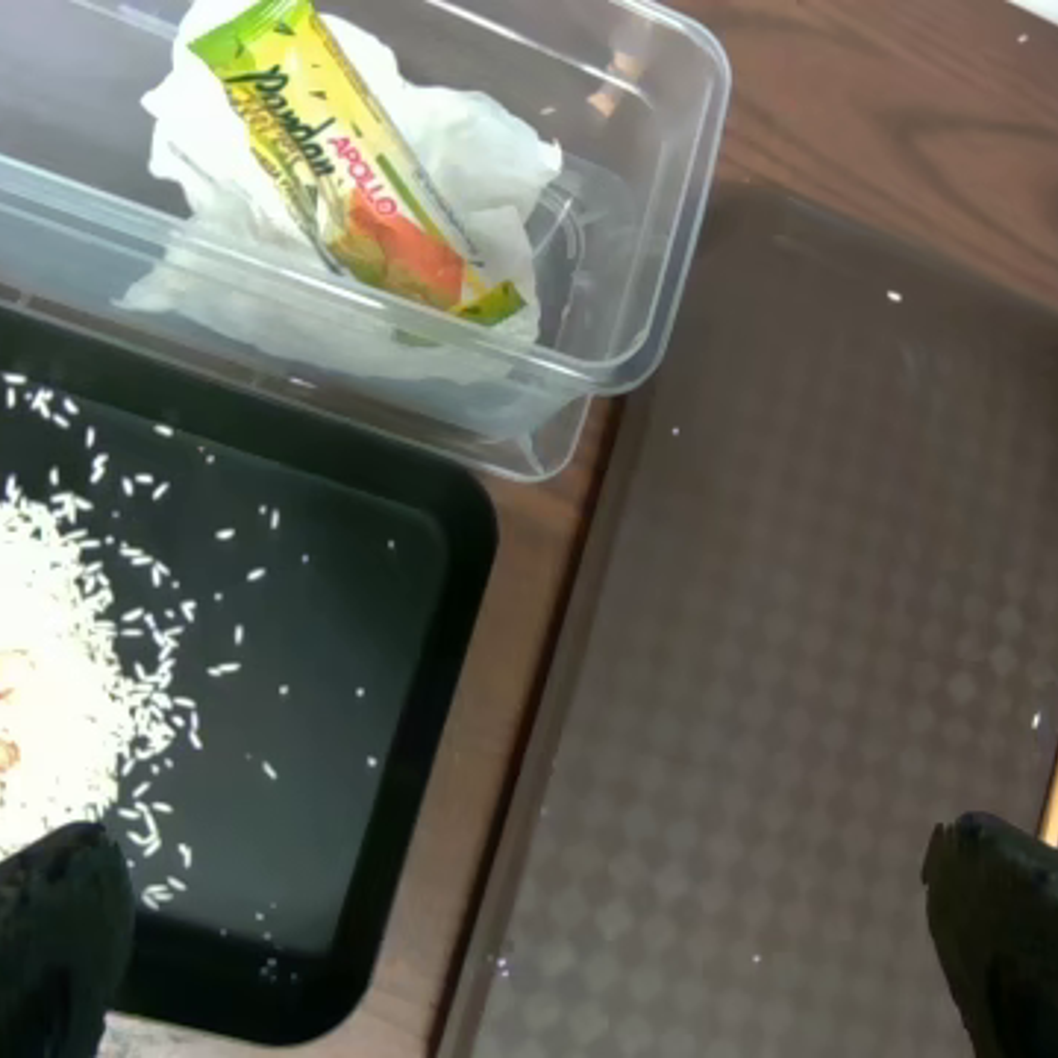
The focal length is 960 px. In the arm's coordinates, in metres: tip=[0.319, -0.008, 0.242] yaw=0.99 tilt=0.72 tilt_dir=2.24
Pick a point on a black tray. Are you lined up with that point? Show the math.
Black tray: at (257, 953)
Spot straight below the gripper: (325, 778)
Offset right in the image ≈ -0.020 m
Offset up in the image ≈ -0.056 m
Image right, in the arm's axes = (cos(yaw), sin(yaw)) = (cos(0.99), sin(0.99)) = (0.549, 0.836)
Image up, in the arm's axes = (-sin(yaw), cos(yaw)) = (-0.836, 0.549)
Move = offset right × image right + offset up × image up = -0.020 × (0.549, 0.836) + (-0.056) × (-0.836, 0.549) = (0.036, -0.047) m
New position = tip + move = (0.319, -0.008) + (0.036, -0.047) = (0.355, -0.055) m
Distance to move = √(0.036² + (-0.047)²) = 0.059 m
Lined up (within 0.02 m)? 0.059 ≥ 0.02, so no
